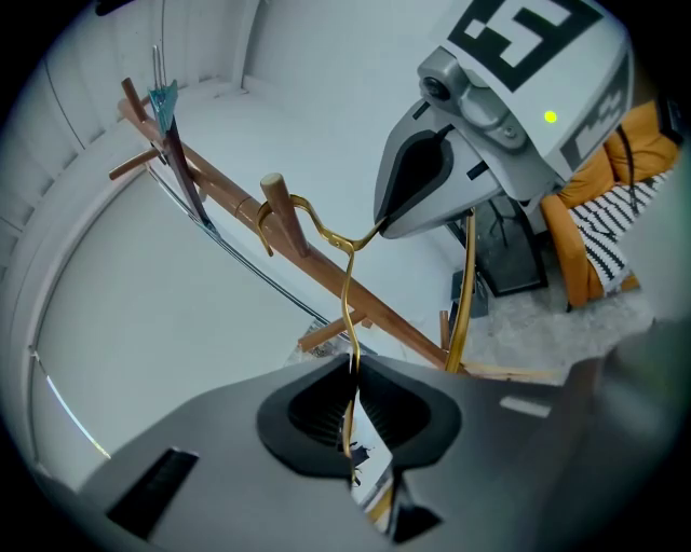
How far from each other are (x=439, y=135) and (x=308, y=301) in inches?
35.10

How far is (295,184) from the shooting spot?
824 millimetres

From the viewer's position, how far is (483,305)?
0.94 meters

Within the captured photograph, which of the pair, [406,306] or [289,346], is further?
[406,306]

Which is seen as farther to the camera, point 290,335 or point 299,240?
point 290,335

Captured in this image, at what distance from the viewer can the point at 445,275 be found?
123.1 cm

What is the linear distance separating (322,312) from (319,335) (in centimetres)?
77.2

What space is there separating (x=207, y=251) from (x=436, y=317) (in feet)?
5.02

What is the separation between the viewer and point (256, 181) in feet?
2.39

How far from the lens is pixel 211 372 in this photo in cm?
61.1

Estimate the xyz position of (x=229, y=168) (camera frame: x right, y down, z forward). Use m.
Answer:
(-0.637, -0.580, 0.675)

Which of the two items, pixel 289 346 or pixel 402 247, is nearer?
pixel 289 346

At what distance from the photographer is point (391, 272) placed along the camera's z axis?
0.98m

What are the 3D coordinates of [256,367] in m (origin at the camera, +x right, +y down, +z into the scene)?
(-0.474, 0.481, 0.723)

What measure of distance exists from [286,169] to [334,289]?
0.96 m

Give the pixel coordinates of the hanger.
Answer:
[348,307]

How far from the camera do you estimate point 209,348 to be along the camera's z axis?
0.64 meters

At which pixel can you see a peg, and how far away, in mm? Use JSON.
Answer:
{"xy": [278, 204], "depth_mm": 121}

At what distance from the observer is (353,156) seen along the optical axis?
105.9cm
